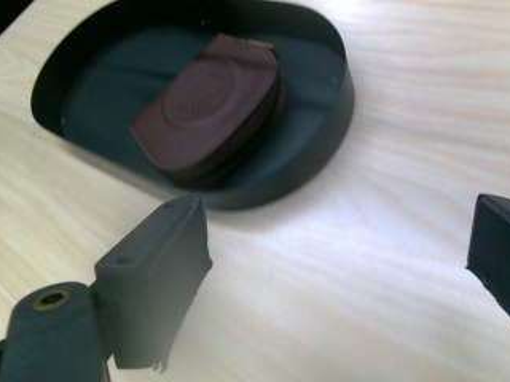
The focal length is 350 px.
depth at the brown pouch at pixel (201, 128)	22 cm
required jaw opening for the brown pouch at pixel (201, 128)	10 cm
